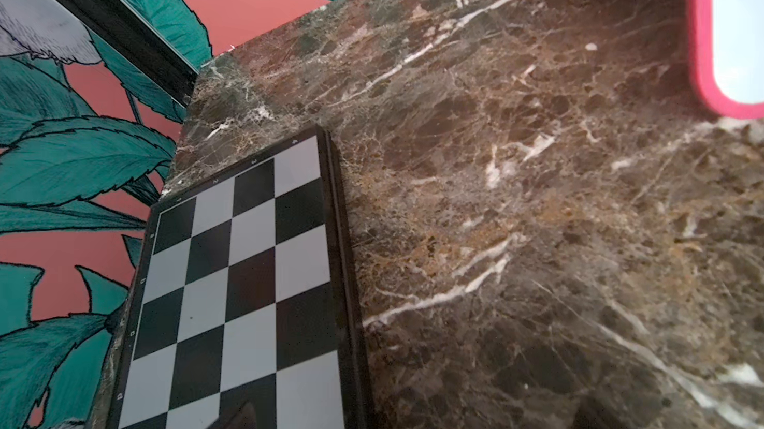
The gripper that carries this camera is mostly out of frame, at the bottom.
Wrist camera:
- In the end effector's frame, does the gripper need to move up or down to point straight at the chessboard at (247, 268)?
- down
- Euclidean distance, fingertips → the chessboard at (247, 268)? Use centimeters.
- 13.8 cm
